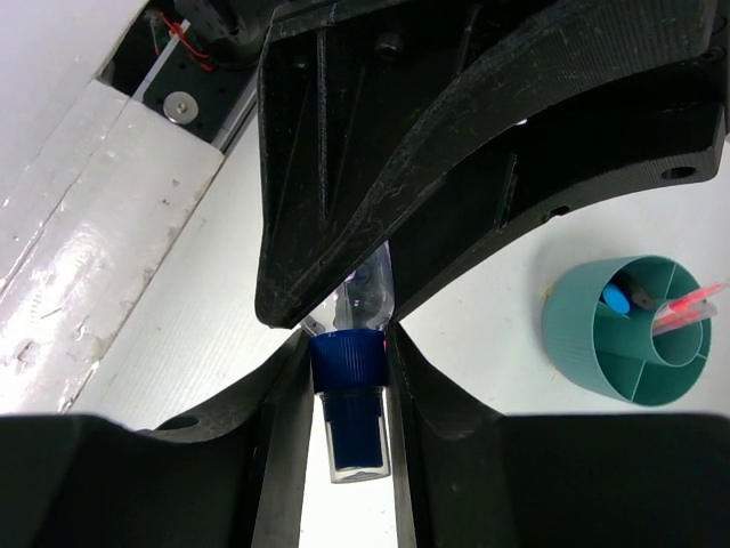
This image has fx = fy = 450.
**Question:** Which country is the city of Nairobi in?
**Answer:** Nairobi is in Kenya.

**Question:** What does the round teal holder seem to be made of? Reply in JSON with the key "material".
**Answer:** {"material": "plastic"}

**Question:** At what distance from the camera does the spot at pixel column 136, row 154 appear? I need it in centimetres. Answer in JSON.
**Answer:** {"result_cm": 40.6}

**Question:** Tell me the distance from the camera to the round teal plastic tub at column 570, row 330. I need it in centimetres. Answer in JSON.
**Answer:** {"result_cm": 44.3}

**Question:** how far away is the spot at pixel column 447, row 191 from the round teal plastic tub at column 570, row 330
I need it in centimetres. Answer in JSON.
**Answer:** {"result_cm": 35.4}

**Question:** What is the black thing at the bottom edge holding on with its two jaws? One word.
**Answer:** Gripper

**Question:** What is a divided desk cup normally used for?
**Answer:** It is normally used for keeping pens and other small items tidy.

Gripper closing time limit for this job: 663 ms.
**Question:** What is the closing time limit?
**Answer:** 663 ms

